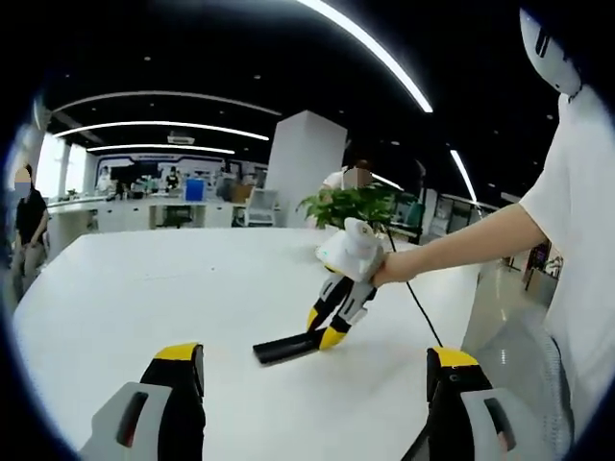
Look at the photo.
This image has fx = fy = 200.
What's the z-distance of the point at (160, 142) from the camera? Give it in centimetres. 343.8
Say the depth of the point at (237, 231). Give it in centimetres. 101.5
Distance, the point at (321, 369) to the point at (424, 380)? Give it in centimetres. 17.1
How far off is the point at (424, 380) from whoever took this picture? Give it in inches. 9.6
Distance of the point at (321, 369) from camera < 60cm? yes
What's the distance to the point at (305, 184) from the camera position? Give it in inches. 117.0
